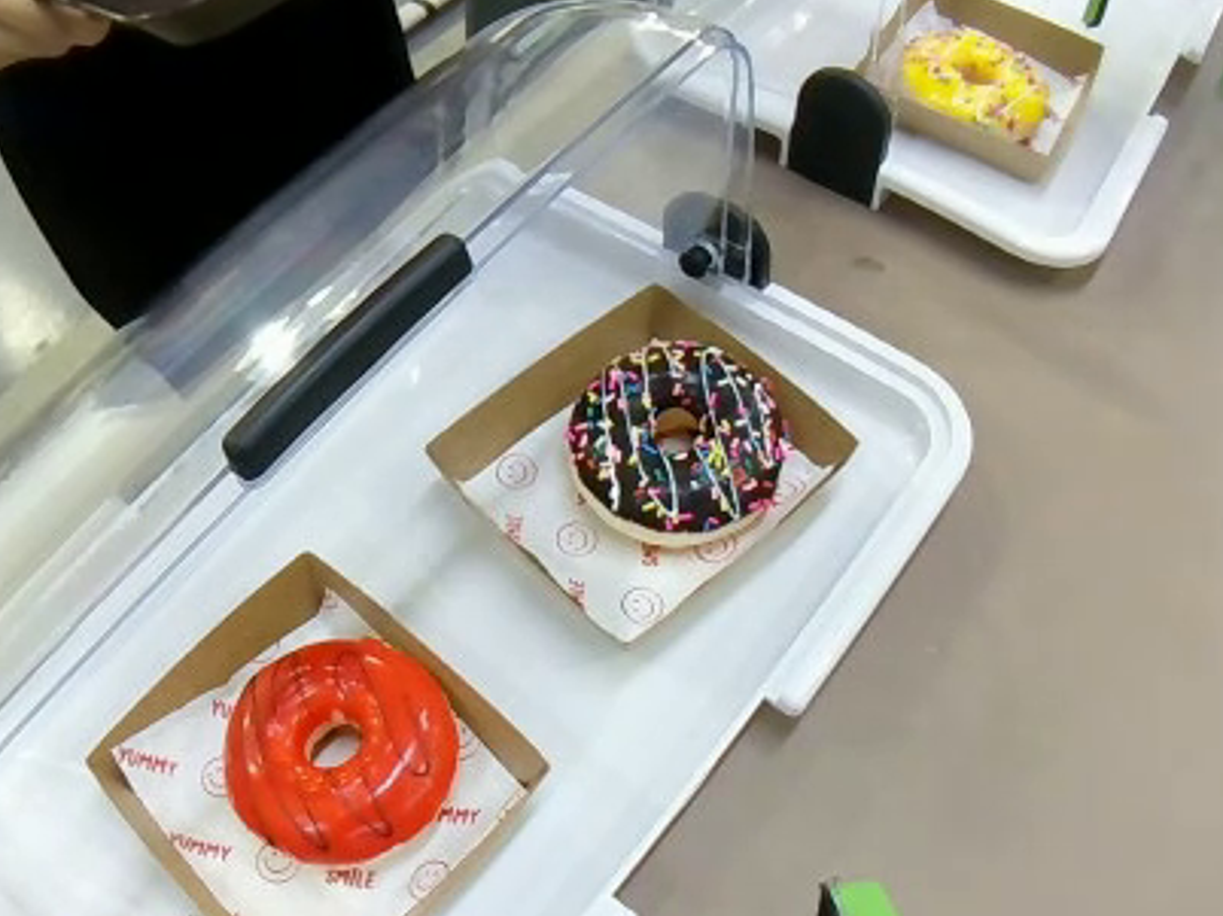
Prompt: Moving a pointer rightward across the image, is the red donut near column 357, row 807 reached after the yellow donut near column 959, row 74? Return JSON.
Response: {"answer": "no"}

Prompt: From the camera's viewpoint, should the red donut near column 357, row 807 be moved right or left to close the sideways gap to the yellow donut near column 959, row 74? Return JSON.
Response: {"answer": "right"}

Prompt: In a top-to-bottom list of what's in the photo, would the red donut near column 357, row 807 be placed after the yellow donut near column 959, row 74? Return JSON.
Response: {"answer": "yes"}

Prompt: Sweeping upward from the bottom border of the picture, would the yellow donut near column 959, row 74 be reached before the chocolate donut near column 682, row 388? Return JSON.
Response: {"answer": "no"}

